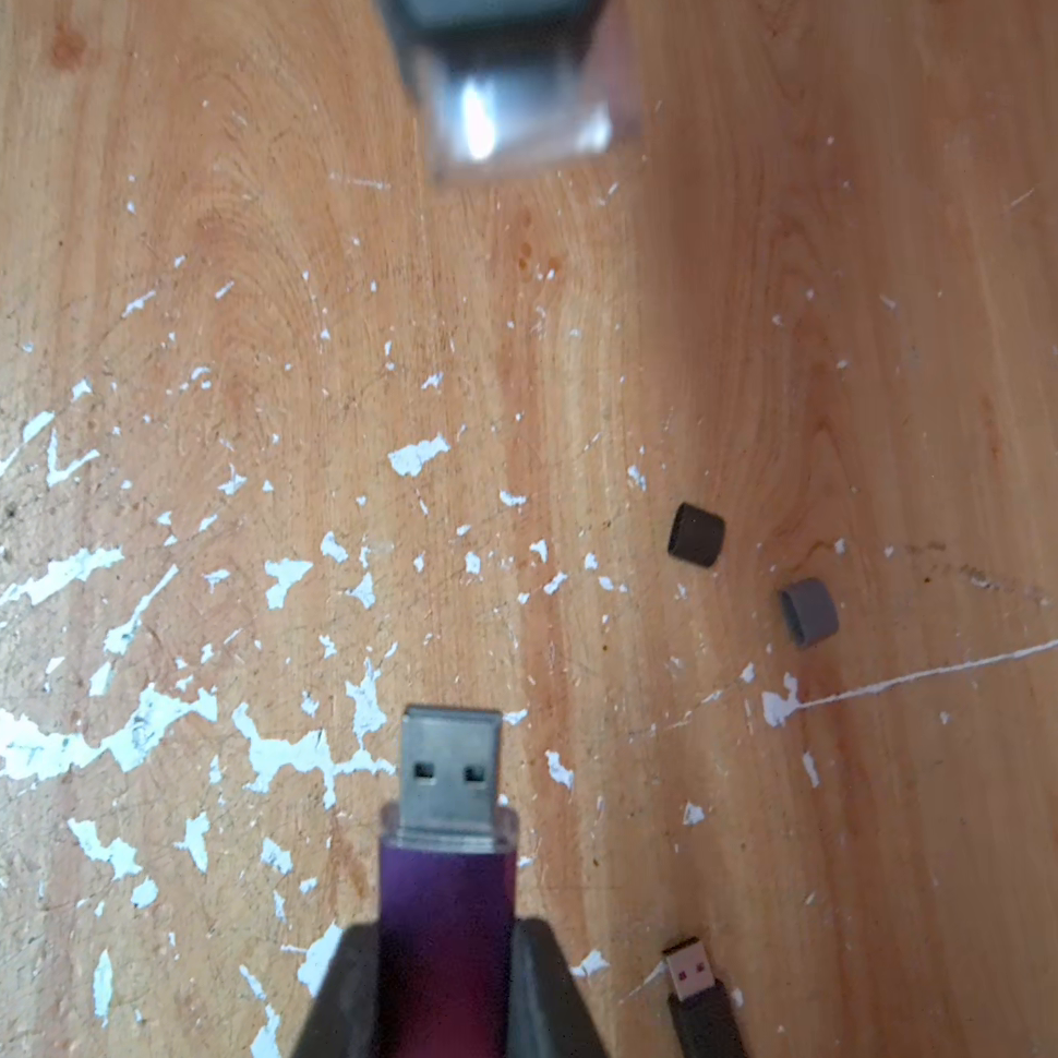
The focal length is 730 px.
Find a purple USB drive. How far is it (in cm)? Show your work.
Position in the image: (449, 832)
Edges: (379, 901), (512, 907)
Apparent size = sqrt((512 - 379)^2 + (907 - 901)^2) = 133 px
Physical size ≈ 1.7 cm
Depth = focal length * physical size / apparent size = 730 * 1.7 / 133 = 9.3 cm
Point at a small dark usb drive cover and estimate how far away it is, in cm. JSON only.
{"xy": [704, 1014], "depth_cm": 21.6}
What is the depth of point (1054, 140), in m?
0.306
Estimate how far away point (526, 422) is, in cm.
24.8
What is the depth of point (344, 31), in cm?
26.7
